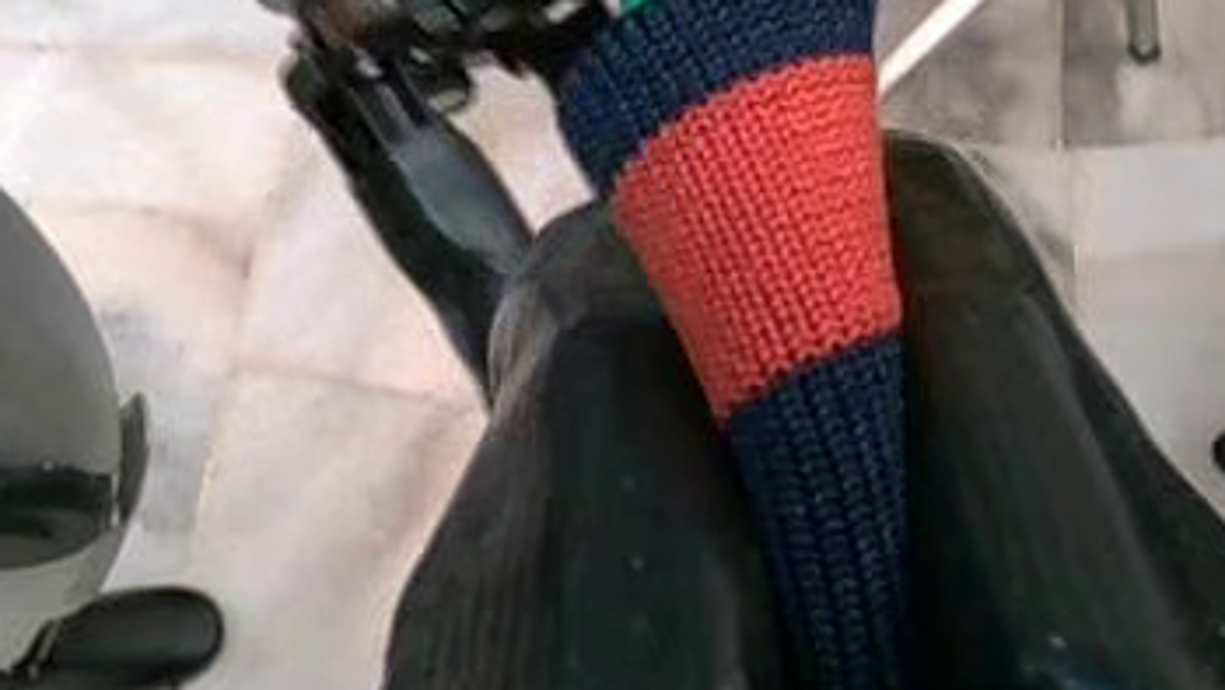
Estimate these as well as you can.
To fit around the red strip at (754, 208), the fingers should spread 12 millimeters.
